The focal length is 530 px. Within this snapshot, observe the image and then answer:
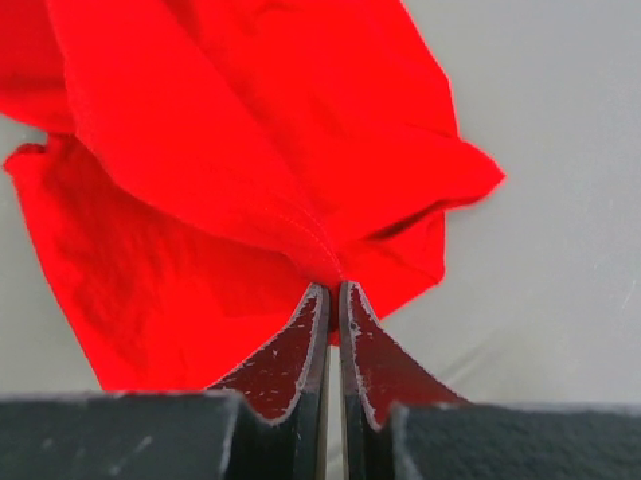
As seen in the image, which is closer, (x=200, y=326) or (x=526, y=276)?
(x=200, y=326)

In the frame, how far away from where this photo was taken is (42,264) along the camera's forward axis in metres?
0.262

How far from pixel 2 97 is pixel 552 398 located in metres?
0.426

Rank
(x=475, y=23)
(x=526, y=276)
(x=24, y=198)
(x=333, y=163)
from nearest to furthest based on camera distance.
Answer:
(x=24, y=198)
(x=333, y=163)
(x=475, y=23)
(x=526, y=276)

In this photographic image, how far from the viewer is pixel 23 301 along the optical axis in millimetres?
274

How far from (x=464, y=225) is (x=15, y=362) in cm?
28.2

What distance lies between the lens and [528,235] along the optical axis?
15.41 inches

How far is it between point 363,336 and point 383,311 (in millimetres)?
245

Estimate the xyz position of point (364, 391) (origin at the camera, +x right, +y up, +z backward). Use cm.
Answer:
(0.6, -2.2, -7.6)

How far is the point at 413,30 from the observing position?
0.326 metres

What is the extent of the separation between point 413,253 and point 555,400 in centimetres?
19.8

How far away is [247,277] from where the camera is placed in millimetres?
303

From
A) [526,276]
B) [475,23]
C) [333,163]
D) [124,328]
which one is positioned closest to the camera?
[124,328]

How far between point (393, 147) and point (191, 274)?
14.3 cm

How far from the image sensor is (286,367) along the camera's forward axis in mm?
88

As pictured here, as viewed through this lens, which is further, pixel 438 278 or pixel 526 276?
pixel 526 276

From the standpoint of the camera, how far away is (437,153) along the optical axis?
0.330 metres

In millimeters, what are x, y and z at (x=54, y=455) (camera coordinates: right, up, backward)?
(-16, -13, -32)

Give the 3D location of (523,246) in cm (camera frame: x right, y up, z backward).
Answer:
(15.4, -0.5, -39.1)

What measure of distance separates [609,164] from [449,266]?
175 millimetres

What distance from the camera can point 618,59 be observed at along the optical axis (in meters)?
0.410

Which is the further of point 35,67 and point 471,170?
point 471,170

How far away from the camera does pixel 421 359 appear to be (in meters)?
0.366
